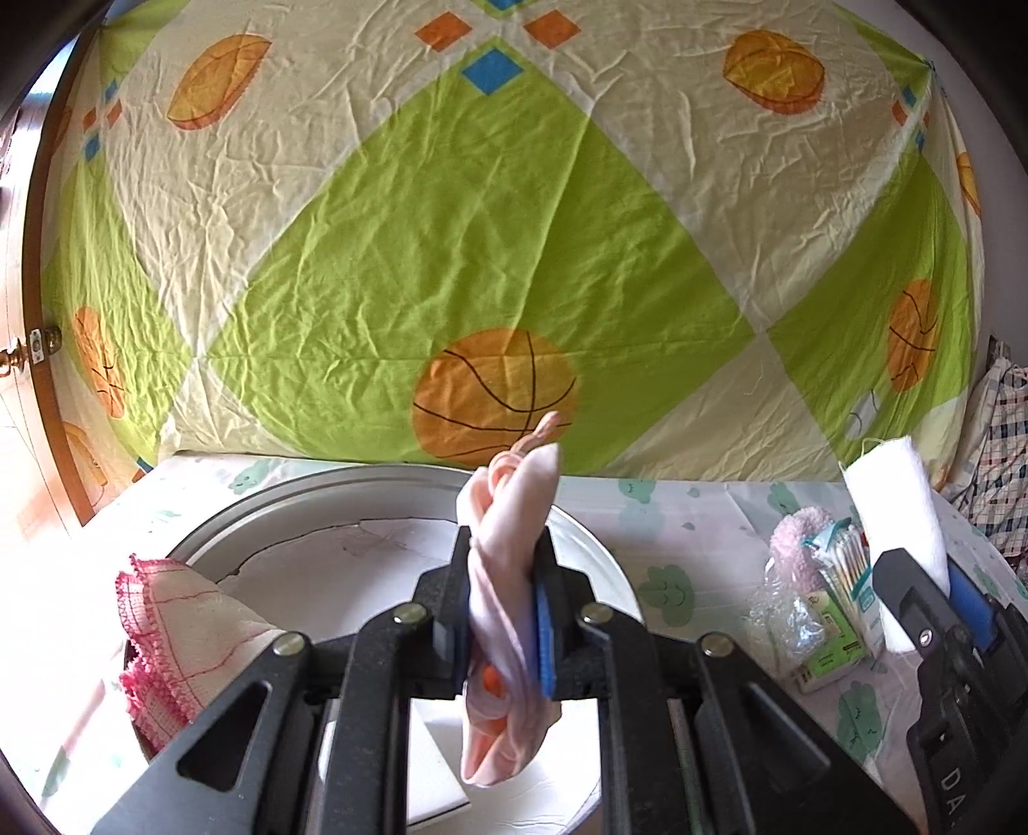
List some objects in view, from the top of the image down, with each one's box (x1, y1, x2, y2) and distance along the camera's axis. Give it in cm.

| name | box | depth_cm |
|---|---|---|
| white cloth with pink trim | [116, 412, 560, 786] | 8.2 |
| pink fluffy ball | [769, 507, 834, 594] | 21.8 |
| clear plastic bag | [743, 561, 828, 680] | 17.2 |

